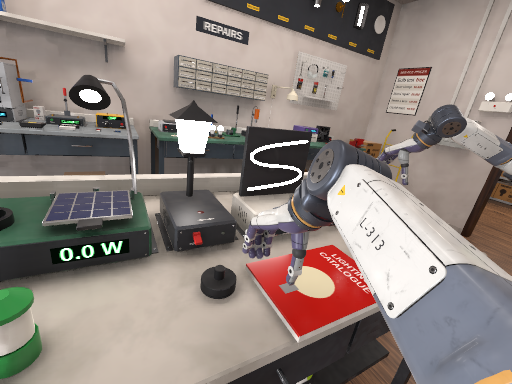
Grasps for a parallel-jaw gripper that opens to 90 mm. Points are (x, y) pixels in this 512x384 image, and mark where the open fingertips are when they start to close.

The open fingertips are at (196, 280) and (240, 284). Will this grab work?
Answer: Yes

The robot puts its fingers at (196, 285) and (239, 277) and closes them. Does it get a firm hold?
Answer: Yes

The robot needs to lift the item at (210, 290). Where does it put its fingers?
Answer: [[196, 280], [240, 282]]

